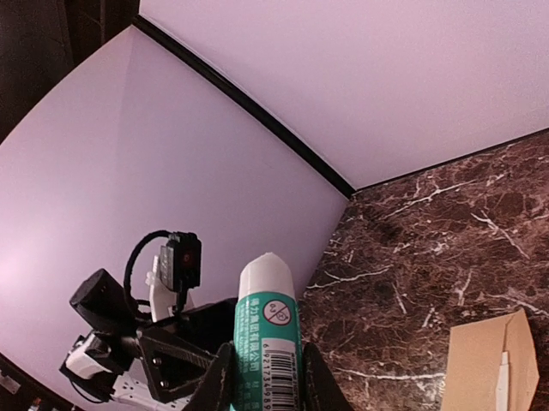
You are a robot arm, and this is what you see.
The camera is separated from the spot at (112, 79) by 71.6 cm.
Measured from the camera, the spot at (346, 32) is 53.6 cm away.
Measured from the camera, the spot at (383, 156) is 77.3 cm away.
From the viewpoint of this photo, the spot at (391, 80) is 57.2 cm away.
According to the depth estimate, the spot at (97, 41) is 203.0 cm from the camera.
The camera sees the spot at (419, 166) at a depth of 71.6 cm.
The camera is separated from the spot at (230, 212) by 80.5 cm.
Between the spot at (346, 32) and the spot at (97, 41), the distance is 249.3 cm.
